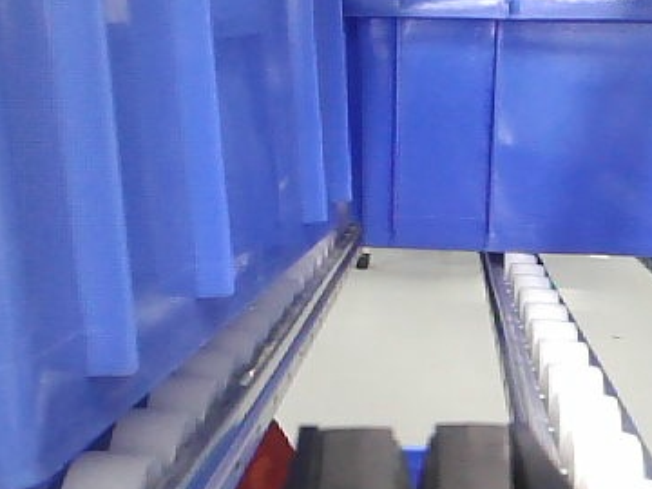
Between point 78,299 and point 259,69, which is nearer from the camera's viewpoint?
point 78,299

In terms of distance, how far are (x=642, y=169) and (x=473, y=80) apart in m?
0.13

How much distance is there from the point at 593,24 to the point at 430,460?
0.54 m

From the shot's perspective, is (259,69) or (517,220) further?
(517,220)

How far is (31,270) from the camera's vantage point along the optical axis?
0.21 m

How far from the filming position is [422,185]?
2.043 feet

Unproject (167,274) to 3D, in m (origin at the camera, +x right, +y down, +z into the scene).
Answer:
(-0.048, 0.009, 0.279)

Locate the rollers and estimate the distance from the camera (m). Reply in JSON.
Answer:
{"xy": [565, 381], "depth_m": 0.472}

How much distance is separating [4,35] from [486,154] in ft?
1.47

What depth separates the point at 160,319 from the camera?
0.27 m

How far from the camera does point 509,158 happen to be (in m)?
0.60

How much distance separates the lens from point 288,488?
9.6 centimetres

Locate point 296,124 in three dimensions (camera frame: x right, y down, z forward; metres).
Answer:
(-0.015, -0.060, 0.448)

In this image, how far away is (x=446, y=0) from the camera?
59.2 cm

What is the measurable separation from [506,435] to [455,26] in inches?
20.47

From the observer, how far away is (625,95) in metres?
0.59

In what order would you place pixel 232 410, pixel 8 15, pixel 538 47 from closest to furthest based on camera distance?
pixel 8 15
pixel 232 410
pixel 538 47

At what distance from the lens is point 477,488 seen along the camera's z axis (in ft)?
0.30
